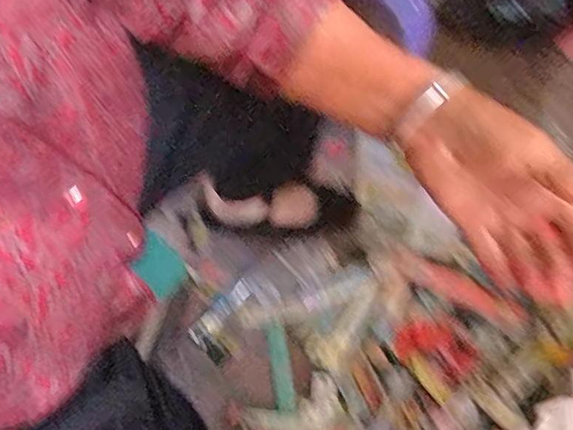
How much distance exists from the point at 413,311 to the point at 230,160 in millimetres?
325

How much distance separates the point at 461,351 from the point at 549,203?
438 mm

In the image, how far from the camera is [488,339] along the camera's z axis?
70.5 cm

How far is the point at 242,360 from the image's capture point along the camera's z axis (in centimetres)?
71.1

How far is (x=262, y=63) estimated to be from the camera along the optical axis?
1.109 ft

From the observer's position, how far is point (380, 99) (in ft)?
1.081

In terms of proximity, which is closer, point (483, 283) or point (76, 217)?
point (76, 217)

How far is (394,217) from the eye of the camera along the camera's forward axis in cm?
76.6

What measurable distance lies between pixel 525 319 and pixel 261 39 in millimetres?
564

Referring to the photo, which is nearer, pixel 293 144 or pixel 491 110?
pixel 491 110

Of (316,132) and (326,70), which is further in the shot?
(316,132)

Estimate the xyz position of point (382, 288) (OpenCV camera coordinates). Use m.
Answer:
(0.136, 0.104, 0.730)

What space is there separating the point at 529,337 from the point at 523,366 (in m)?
0.041

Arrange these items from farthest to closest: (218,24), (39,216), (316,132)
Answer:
(316,132) > (218,24) > (39,216)

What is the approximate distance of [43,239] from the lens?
0.776ft

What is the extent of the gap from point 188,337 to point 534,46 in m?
0.728

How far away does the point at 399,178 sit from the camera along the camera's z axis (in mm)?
782

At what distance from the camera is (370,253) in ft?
2.442

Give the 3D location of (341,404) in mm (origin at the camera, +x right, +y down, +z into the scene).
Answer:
(74, 253, 679)

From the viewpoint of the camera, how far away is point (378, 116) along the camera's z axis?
0.331m

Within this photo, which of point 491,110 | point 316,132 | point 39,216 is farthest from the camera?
point 316,132

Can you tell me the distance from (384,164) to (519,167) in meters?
0.499

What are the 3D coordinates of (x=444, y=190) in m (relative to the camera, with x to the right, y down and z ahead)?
(0.100, -0.015, 0.330)
